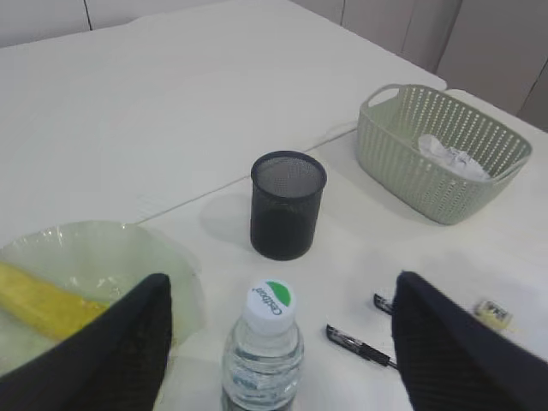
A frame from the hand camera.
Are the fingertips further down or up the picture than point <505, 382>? Up.
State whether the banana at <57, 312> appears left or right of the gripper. Left.
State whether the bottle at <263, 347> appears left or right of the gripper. Left.
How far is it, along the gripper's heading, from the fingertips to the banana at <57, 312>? Around 22.1 cm.
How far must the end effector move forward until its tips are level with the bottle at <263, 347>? Around 11.0 cm.
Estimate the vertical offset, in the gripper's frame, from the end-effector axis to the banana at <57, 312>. Down 17.0 cm.
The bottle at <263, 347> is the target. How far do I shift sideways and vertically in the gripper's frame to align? Left 1.0 cm, down 11.2 cm.
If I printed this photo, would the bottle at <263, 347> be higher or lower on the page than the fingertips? Lower.
